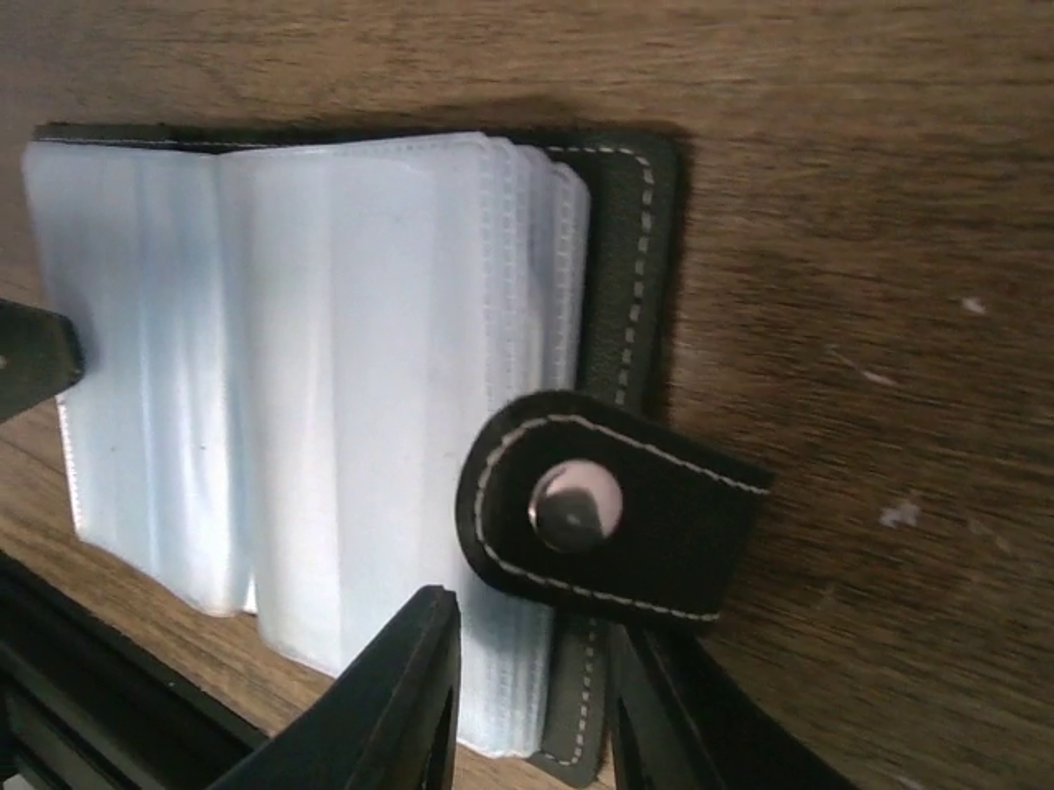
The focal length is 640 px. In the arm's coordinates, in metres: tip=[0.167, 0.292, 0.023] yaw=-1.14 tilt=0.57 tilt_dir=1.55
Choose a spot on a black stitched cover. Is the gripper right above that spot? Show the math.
Black stitched cover: pixel (634, 247)
Where the gripper would land: (537, 624)
Gap right in the image ≈ 0.011 m
Gap up in the image ≈ 0.055 m
Image right, in the arm's axes = (cos(yaw), sin(yaw)) = (cos(-1.14), sin(-1.14)) = (0.418, -0.909)
Image up, in the arm's axes = (-sin(yaw), cos(yaw)) = (0.909, 0.418)
Move = gap right × image right + gap up × image up = 0.011 × (0.418, -0.909) + 0.055 × (0.909, 0.418) = (0.055, 0.013) m
Goal = tip + move = (0.167, 0.292) + (0.055, 0.013) = (0.222, 0.305) m
Distance to move = √(0.055² + 0.013²) = 0.057 m
Lined up (within 0.02 m)? 0.057 ≥ 0.02, so no
